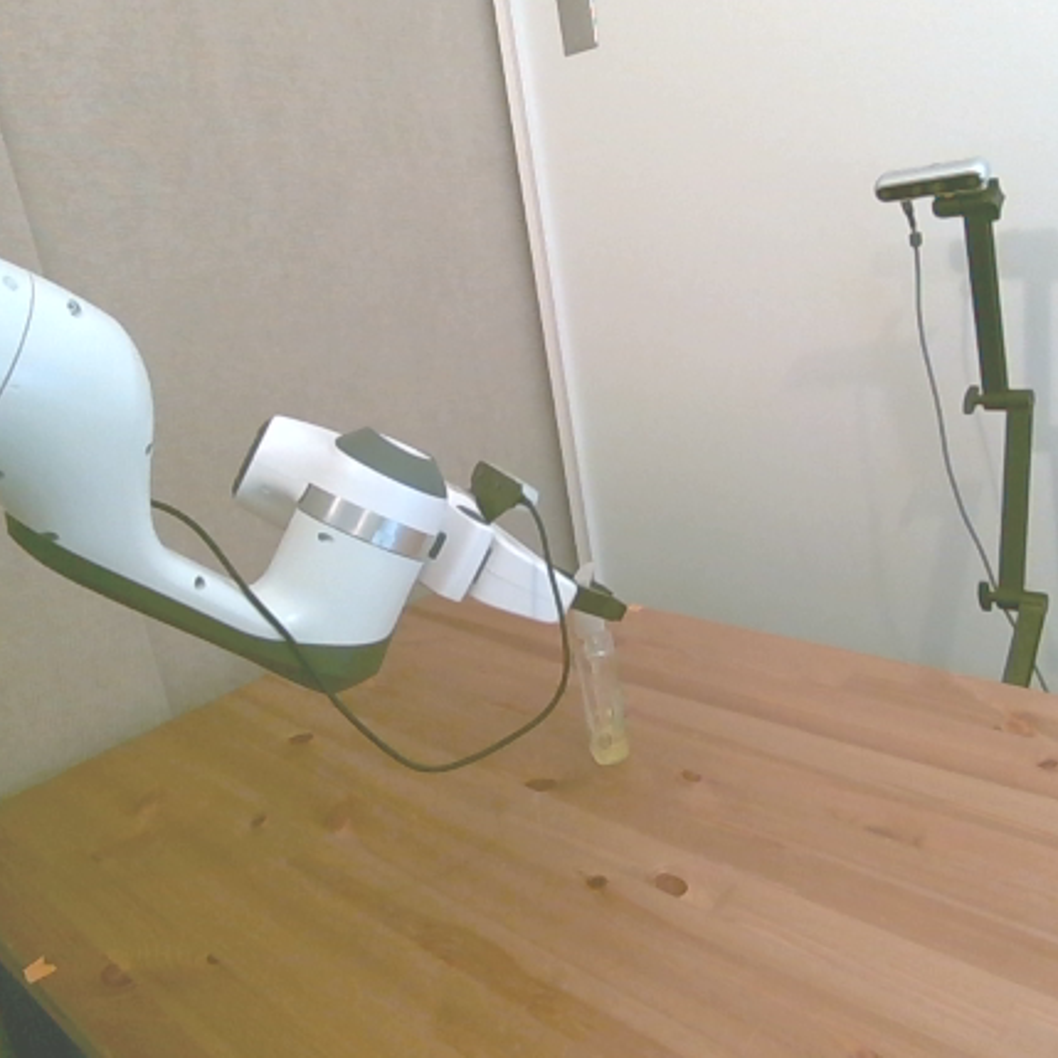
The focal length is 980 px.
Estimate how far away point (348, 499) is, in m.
0.652
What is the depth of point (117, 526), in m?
0.534
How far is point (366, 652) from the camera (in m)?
0.666
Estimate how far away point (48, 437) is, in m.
0.487
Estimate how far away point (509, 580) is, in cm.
74.8
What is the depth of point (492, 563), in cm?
74.8
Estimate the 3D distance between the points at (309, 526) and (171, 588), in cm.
10.4
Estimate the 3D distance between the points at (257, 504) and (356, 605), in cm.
12.8
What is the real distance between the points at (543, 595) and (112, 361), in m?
0.358
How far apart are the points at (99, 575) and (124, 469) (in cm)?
6.7
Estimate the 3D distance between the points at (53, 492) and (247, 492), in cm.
20.7
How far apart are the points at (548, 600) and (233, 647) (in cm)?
23.7
